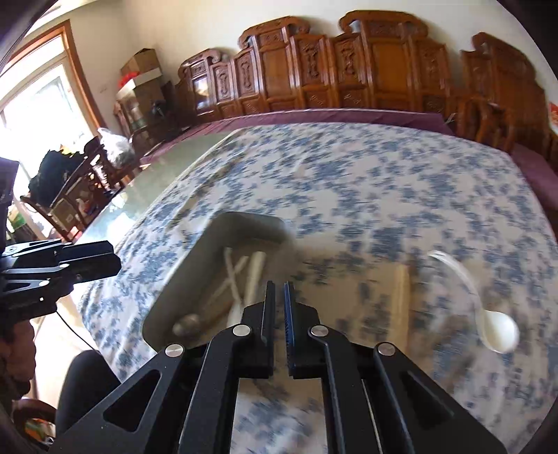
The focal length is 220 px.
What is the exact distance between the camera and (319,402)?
0.16 meters

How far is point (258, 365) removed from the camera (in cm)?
6.5

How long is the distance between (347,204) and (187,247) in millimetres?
281

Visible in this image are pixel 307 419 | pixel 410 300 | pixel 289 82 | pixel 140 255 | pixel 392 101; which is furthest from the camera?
pixel 289 82

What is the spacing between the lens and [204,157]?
24.66 inches

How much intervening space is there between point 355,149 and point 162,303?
484 mm

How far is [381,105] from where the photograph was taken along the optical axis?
0.94 m

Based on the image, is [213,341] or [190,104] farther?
[190,104]

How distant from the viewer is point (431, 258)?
22.9 cm

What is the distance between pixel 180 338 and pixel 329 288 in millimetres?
201

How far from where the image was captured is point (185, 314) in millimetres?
261

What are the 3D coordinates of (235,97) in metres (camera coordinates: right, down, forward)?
(-0.311, -1.017, 1.329)

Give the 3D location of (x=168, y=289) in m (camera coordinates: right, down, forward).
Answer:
(-0.136, 0.067, 0.237)

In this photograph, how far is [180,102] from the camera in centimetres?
156.5

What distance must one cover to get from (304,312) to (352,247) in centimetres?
20.0

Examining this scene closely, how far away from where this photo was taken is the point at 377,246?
265 millimetres

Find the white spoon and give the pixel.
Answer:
(499,332)

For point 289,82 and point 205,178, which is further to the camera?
point 289,82
